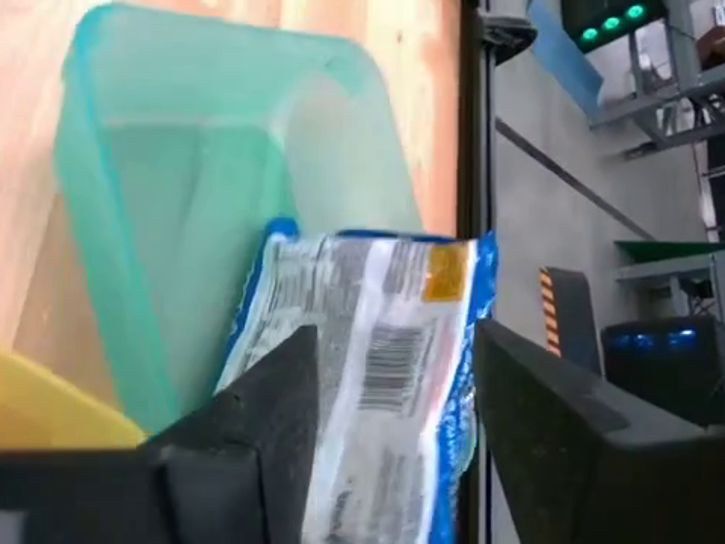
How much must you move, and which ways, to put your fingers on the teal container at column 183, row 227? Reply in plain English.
You'd move 3.1 inches to the left, 0.0 inches up and 4.2 inches forward.
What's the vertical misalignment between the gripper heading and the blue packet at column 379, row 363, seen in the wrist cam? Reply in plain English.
Looks like 1.3 inches down.
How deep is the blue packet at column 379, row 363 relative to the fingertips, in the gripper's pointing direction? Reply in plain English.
2.0 inches more.
